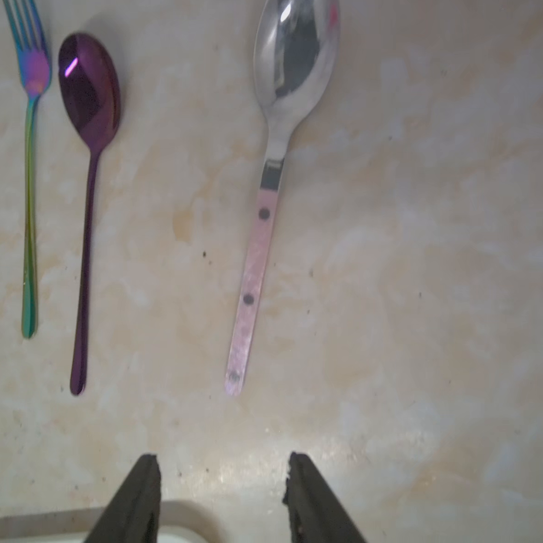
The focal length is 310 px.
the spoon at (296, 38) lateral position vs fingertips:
right 0.028 m
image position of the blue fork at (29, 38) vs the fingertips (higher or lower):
higher
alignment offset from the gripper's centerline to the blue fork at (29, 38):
left 0.134 m and up 0.124 m
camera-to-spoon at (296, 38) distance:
0.155 m
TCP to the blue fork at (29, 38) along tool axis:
0.175 m
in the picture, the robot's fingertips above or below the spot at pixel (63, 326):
below
